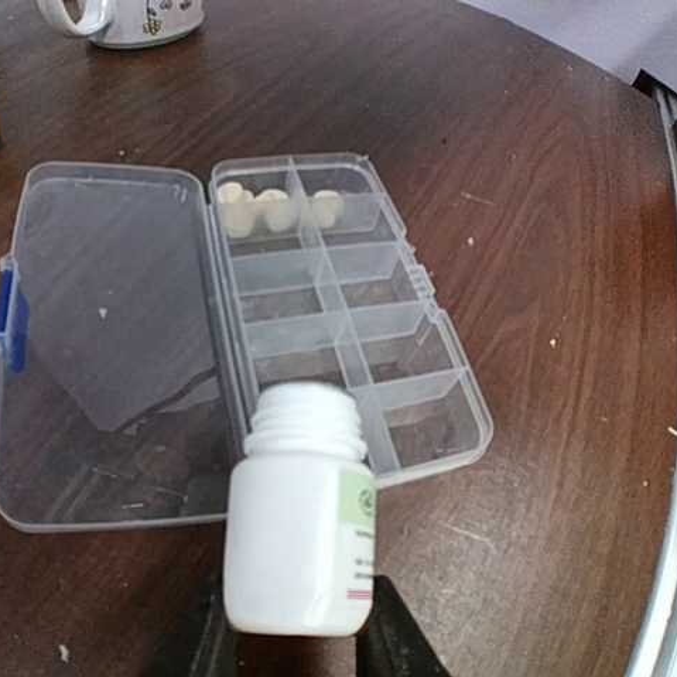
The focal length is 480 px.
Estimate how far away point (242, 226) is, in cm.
17.3
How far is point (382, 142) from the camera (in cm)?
21.9
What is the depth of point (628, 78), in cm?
38.7
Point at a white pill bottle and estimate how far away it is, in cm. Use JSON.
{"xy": [301, 498], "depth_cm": 8.0}
